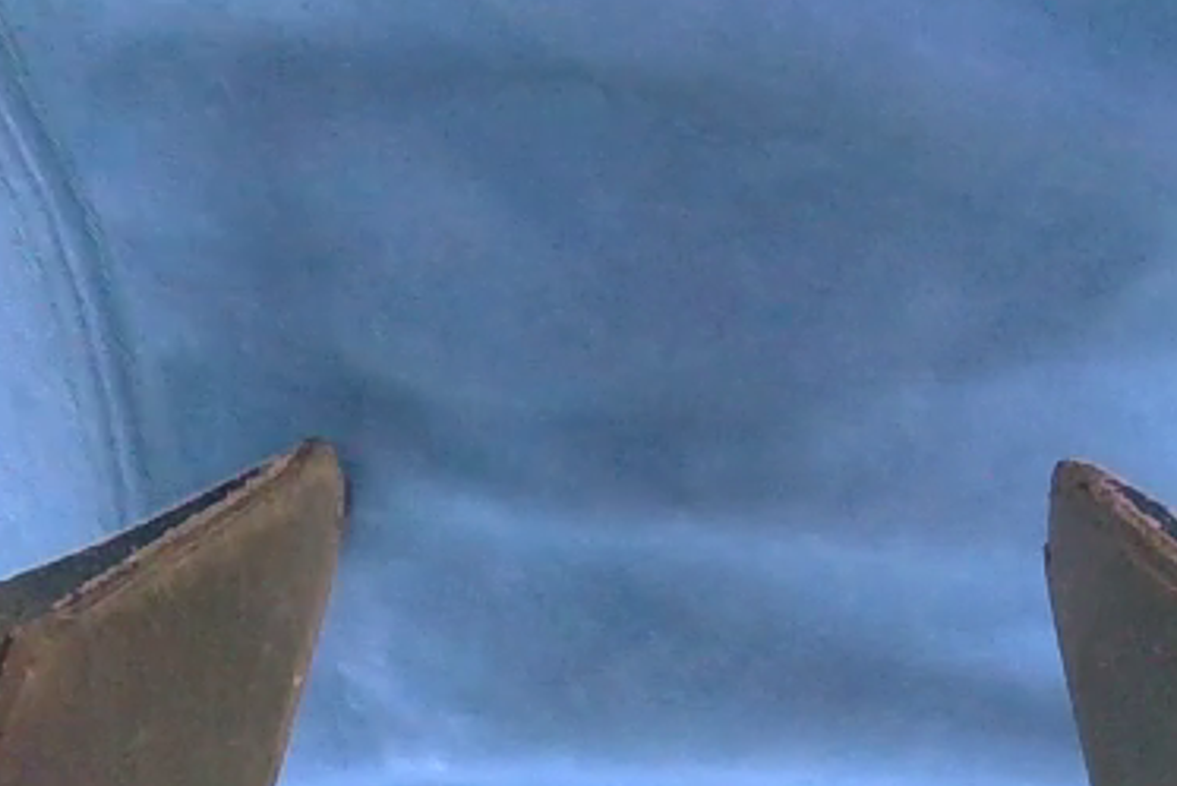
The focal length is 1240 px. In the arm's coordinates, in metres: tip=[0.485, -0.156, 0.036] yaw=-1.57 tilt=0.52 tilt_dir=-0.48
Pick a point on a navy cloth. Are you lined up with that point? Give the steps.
Navy cloth: pixel (724, 67)
Going straight down, the gripper lands at: (660, 417)
Gap right in the picture ≈ 0.008 m
Gap up in the picture ≈ 0.047 m
Picture right, in the arm's axes = (cos(yaw), sin(yaw)) = (cos(-1.57), sin(-1.57)) = (0.001, -1.000)
Picture up, in the arm's axes = (-sin(yaw), cos(yaw)) = (1.000, 0.001)
Move = gap right * picture right + gap up * picture up = 0.008 * (0.001, -1.000) + 0.047 * (1.000, 0.001) = (0.047, -0.008) m
Goal = tip + move = (0.485, -0.156) + (0.047, -0.008) = (0.532, -0.164) m
Length of the move = sqrt(0.047^2 + (-0.008)^2) = 0.048 m
Lined up (within 0.02 m)? 0.048 >= 0.02, so no
